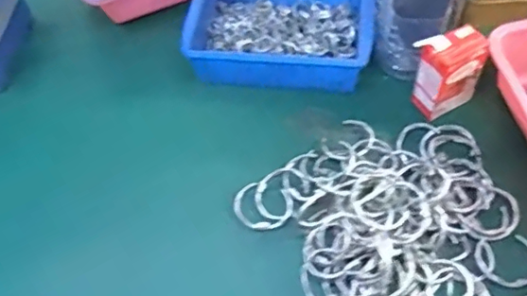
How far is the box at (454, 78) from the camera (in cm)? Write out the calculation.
Endpoints: (469, 25), (429, 121)
True size ≈ 12.8 cm
Apparent size = √((469 - 429)² + (121 - 25)²) = 104 px
Focal length ≈ 520 px
Depth = focal length · true size / apparent size = 520 · 12.8 / 104 = 64.0 cm
